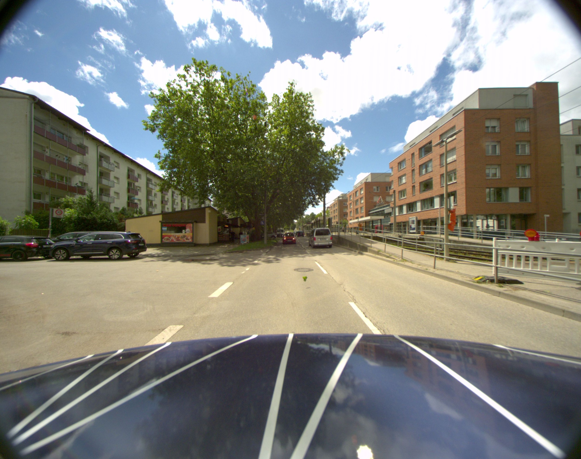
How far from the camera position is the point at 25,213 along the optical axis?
69.0ft

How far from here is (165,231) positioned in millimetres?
21350

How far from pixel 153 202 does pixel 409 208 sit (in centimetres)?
5652

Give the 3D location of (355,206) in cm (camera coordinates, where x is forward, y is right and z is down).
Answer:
(6587, 2075, -822)

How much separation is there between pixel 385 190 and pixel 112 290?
203ft

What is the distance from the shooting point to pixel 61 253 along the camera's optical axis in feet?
37.8

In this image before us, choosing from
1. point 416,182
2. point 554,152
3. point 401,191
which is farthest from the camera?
point 401,191

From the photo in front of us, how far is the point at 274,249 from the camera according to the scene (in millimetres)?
18970

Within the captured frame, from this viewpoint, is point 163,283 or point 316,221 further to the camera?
point 316,221

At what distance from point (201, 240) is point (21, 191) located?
61.8 feet

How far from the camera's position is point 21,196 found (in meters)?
21.0

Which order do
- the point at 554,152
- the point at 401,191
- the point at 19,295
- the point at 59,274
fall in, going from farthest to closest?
the point at 401,191
the point at 554,152
the point at 59,274
the point at 19,295

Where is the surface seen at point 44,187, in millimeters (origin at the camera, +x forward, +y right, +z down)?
(23474, -28416, -5073)

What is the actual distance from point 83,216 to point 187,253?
12077mm

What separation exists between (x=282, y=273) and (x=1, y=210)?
31.9 metres

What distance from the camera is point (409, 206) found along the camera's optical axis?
3708 cm

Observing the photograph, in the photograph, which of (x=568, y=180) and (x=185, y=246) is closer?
(x=185, y=246)

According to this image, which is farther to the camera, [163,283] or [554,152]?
[554,152]

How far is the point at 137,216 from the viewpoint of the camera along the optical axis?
25700mm

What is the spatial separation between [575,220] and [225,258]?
41670 mm

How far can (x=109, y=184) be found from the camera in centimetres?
3415

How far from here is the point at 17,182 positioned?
21.0m

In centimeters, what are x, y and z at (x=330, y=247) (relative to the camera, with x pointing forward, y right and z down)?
(1895, 361, 147)
